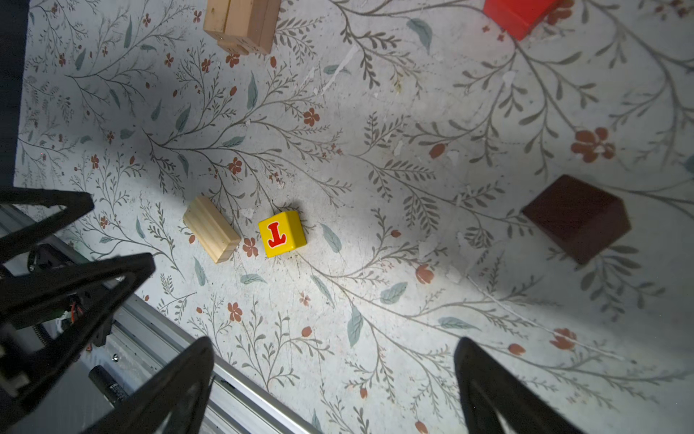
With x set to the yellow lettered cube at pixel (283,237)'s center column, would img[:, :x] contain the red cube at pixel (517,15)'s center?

no

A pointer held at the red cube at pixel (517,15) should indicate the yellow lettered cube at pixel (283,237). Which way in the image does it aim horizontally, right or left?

left

